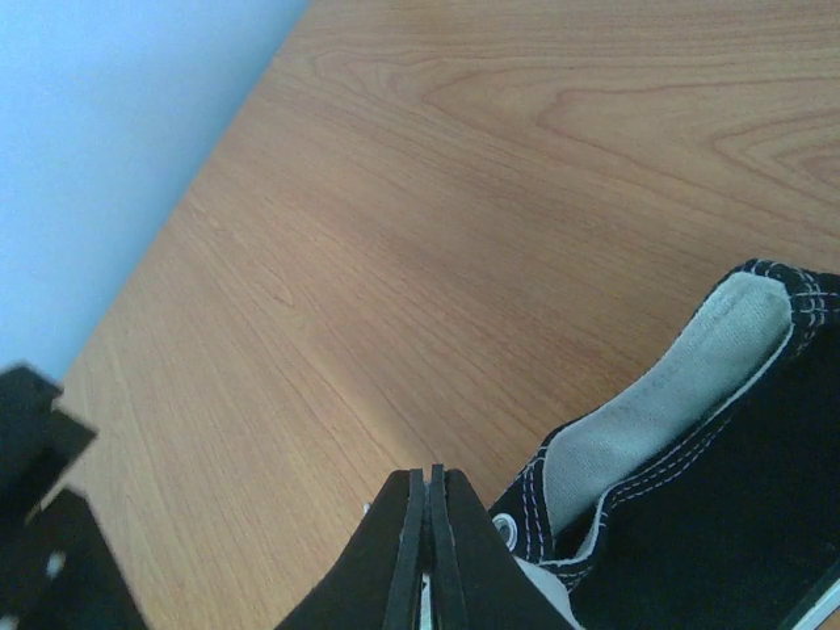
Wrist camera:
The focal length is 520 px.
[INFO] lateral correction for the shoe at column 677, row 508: Right
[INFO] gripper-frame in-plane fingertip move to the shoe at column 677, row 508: 65 millimeters to the right, then 30 millimeters down
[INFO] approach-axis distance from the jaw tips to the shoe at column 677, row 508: 26 millimeters
